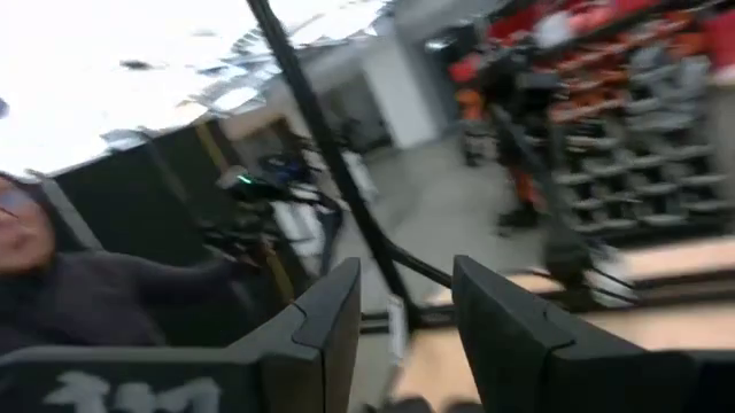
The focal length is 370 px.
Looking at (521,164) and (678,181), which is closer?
(521,164)

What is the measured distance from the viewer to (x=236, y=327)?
249.6 centimetres

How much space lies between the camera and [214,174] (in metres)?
2.494

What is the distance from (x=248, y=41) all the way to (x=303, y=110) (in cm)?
420.9

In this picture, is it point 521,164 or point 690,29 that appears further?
point 690,29

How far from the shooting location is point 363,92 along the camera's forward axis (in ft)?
17.790

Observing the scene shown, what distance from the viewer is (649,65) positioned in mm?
1774

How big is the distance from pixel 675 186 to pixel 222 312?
271.2 cm

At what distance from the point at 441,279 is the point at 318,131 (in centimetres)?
40.5

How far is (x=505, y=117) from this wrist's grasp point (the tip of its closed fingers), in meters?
0.498

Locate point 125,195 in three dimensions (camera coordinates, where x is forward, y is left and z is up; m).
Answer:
(2.092, 1.373, 0.080)

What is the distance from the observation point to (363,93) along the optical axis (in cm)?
542.8

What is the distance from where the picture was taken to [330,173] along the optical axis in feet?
2.636

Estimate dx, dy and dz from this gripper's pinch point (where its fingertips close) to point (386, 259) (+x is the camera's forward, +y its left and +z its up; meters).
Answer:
(0.727, -0.029, -0.093)

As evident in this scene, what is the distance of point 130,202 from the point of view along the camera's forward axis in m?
2.106

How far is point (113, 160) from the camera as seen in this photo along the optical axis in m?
2.077

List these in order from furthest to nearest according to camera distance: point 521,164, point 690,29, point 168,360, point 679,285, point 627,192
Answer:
1. point 627,192
2. point 690,29
3. point 679,285
4. point 521,164
5. point 168,360

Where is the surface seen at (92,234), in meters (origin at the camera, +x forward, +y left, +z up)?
(1.942, 1.451, -0.130)

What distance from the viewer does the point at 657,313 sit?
0.654 metres

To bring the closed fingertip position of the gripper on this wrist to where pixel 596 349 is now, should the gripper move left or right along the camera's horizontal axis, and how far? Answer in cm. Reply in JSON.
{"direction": "right", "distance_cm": 2.5}

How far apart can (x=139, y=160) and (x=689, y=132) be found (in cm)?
293.4

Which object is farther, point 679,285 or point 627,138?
point 627,138

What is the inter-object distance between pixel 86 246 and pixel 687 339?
2.382 meters

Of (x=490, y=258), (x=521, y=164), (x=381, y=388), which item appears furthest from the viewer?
(x=490, y=258)

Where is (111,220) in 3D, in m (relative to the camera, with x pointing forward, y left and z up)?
(2.024, 1.404, -0.060)

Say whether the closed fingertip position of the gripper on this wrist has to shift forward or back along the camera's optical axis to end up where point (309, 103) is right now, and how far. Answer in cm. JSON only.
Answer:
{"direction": "forward", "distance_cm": 64.5}

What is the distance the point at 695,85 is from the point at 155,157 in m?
2.852
